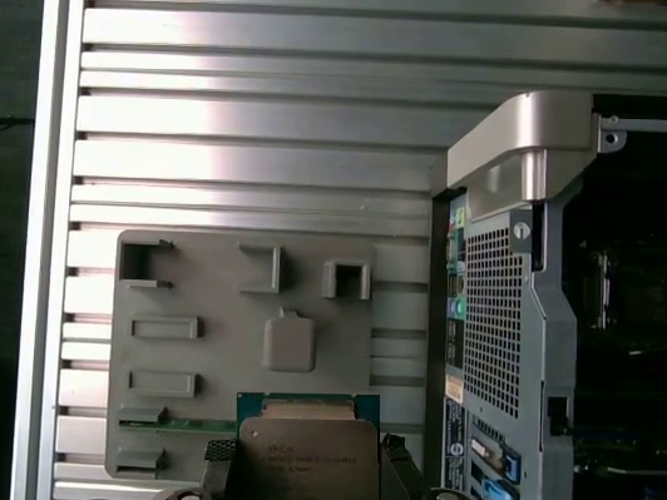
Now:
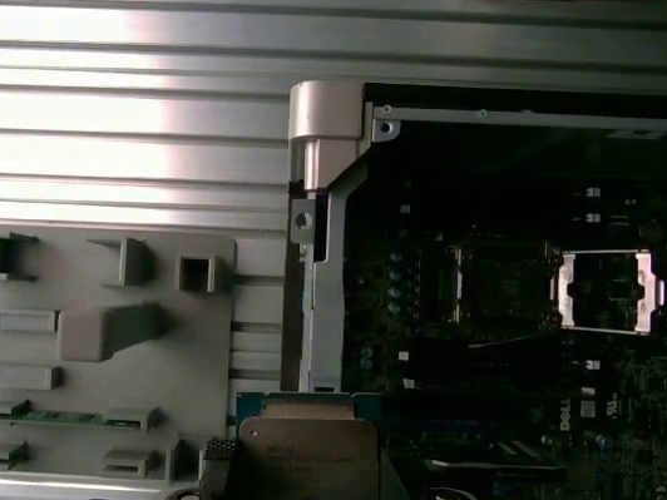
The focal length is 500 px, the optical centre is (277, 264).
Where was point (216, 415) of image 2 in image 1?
hidden
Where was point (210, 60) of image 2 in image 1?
[345, 66]
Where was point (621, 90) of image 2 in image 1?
out of view
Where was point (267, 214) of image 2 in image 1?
[407, 220]
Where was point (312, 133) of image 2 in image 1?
[538, 144]
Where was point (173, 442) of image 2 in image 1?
hidden
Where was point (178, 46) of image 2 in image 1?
[313, 52]
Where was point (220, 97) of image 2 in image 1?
[356, 102]
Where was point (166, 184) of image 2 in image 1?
[303, 190]
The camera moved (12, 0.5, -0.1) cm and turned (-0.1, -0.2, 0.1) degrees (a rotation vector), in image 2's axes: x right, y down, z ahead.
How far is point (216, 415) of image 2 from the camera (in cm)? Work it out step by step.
Same point in image 1: hidden, so can't triangulate
Depth by eye ≈ 41.4 cm
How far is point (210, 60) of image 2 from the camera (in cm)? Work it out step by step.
Same point in image 1: (345, 66)
Lens distortion: small
Corrected for the turn = (345, 66) rotated by (0.1, 0.2, -0.1) degrees = (346, 65)
Disparity in x = 346 − 210 = 136 px
Pixels from centre = 346 − 277 = 69 px
Depth = (focal length × move right − pixels from centre × move ahead) / disparity = (500 × 12 − 69 × (-0.1)) / 136 = (6000 − (-6.9)) / 136 = 6006.9 / 136 = 44.2 cm
